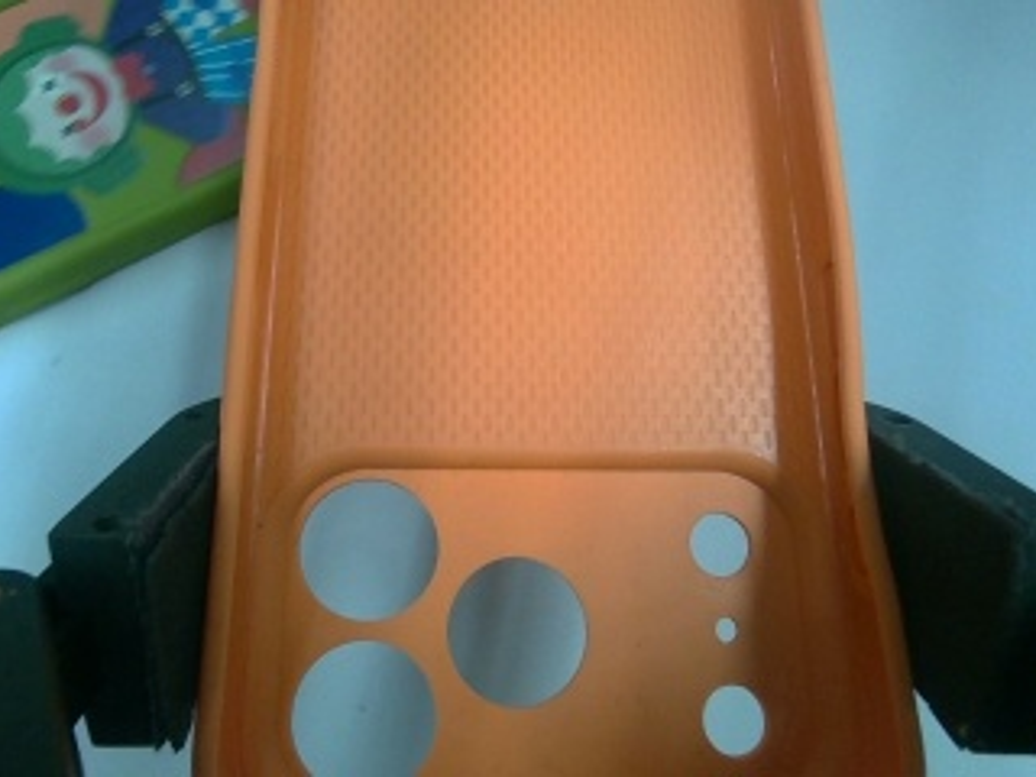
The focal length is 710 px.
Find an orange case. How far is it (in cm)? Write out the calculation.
Location: (545, 338)
Edges: (228, 386), (859, 386)
Apparent size = 859 - 228 = 631 px
Physical size: about 7.0 cm
Depth = focal length * physical size / apparent size = 710 * 7.0 / 631 = 7.9 cm
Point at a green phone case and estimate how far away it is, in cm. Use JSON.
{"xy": [17, 134], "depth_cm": 16.0}
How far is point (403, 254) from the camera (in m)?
0.09
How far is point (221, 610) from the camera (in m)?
0.07
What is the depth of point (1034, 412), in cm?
16.5
